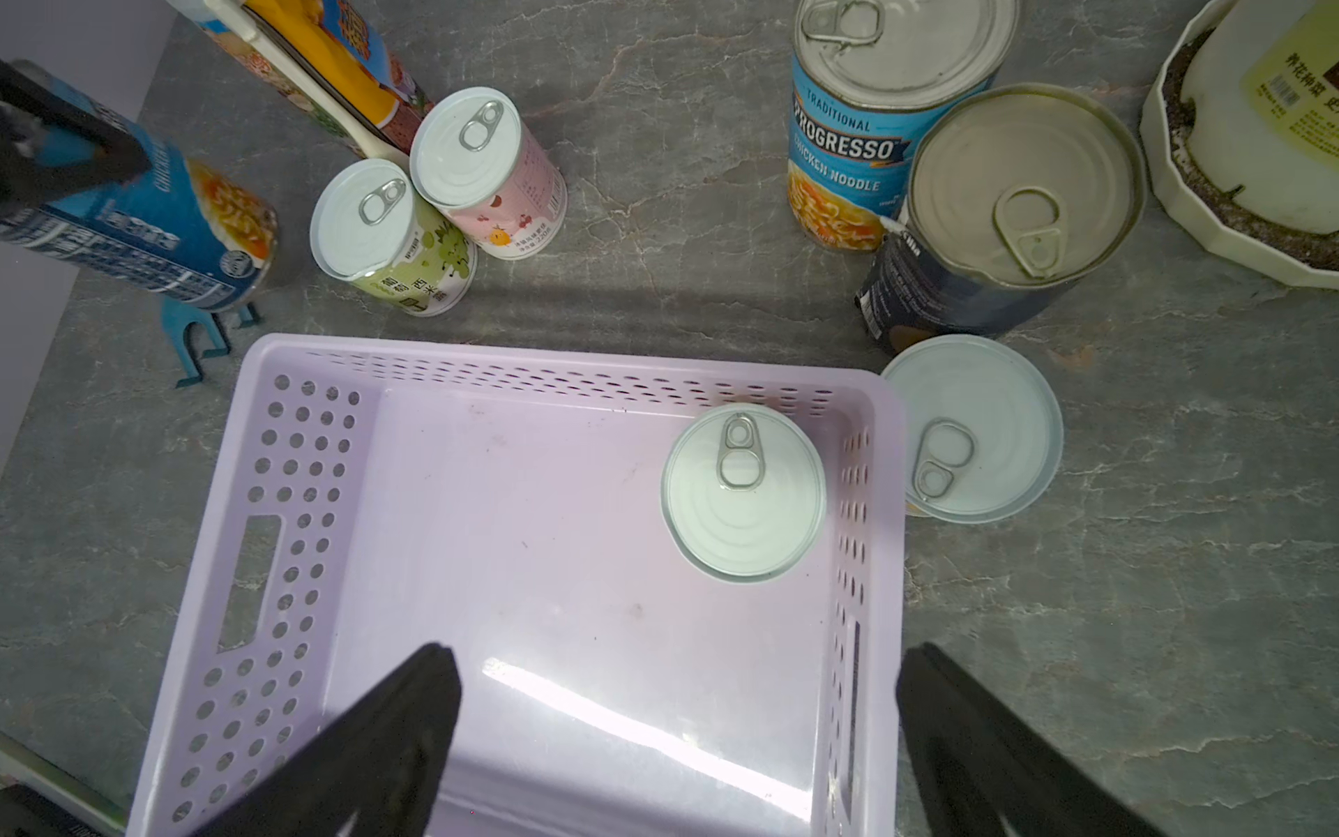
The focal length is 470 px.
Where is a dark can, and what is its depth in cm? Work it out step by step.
Position in the image: (1029, 193)
Edge pixels: (925, 137), (1053, 301)
Size in pixels = sqrt((1053 - 925)^2 + (301 - 137)^2) = 208 px
Real size ≈ 7.2 cm
Distance = focal length * real size / size in pixels = 470 * 7.2 / 208 = 16.3 cm
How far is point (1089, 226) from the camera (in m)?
0.16
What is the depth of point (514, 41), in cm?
36.4
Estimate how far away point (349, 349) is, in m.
0.25
